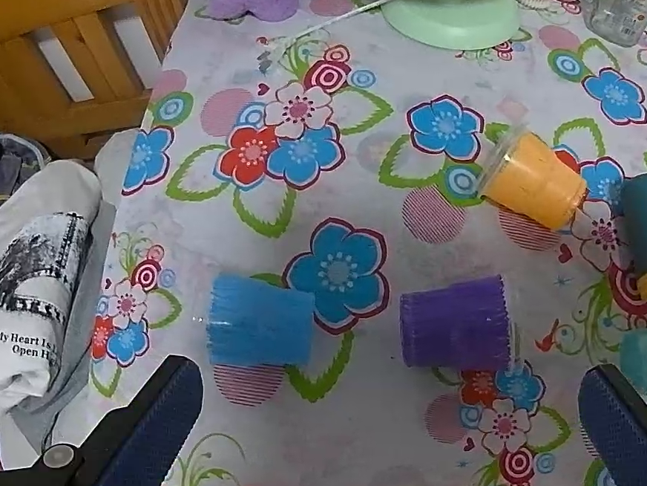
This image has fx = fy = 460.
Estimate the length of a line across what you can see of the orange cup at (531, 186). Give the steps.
Physical size: about 5.9 cm
Opposite edges: (518, 212), (551, 149)
Apparent size = sqrt((551 - 518)^2 + (212 - 149)^2) = 71 px
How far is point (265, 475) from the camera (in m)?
0.292
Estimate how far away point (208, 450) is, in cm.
29.7
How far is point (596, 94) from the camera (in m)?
0.470
